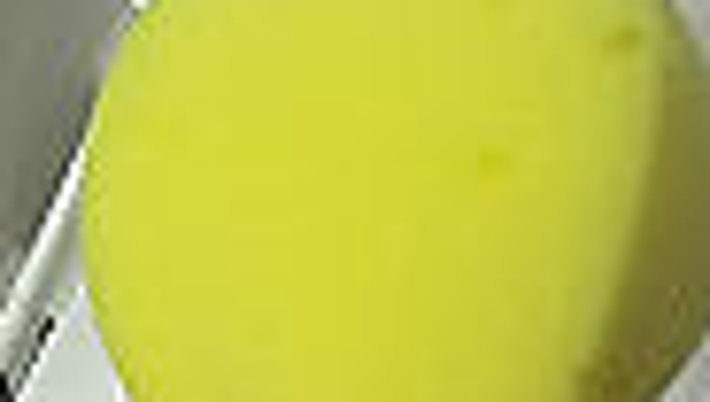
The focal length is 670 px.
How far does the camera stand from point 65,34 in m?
0.29

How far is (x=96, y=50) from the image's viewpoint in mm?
301

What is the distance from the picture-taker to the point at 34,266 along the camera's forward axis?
0.31m

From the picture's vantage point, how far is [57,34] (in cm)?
28.9

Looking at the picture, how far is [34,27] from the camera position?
0.28 meters

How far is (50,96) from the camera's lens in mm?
297

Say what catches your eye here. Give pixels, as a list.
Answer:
- sponge (405, 204)

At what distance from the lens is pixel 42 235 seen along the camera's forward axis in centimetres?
31.0
